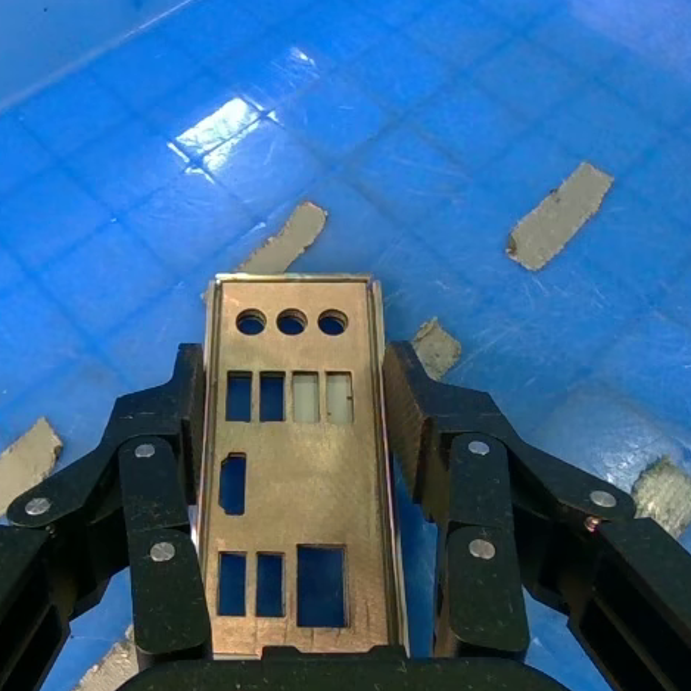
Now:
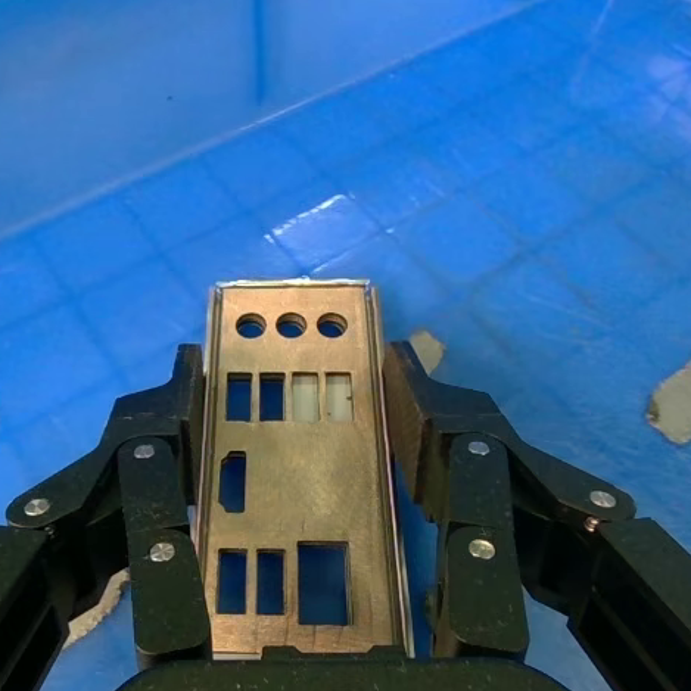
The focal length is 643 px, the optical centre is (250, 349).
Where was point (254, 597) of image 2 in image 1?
moved
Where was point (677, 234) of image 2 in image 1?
[533, 92]
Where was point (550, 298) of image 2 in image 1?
[420, 161]
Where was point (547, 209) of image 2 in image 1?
[416, 81]
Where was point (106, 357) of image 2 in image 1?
[19, 261]
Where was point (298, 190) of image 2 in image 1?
[184, 89]
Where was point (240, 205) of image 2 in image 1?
[131, 108]
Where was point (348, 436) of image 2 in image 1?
moved
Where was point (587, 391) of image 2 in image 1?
[454, 238]
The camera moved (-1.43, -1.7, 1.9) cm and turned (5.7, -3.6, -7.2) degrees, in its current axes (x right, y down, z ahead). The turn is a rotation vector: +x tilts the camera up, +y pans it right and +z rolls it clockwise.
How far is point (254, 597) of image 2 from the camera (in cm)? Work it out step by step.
In image 1: it moved, so can't triangulate
Depth ≈ 14.3 cm
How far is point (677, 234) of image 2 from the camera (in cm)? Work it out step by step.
In image 1: (533, 92)
Lens distortion: small
With the camera's turn undone = (533, 92) rotated by (-5.7, 3.6, 7.2) degrees = (599, 196)
Parallax in x = 599 − 677 = -78 px
Pixels from centre = 599 − 250 = 349 px
Depth = (focal length × move right − pixels from centre × move ahead) ÷ parallax = (643 × (-1.43) − 349 × 1.9) ÷ (-78) = (-919.49 − 663.1) ÷ (-78) = -1582.59 ÷ (-78) = 20.3 cm
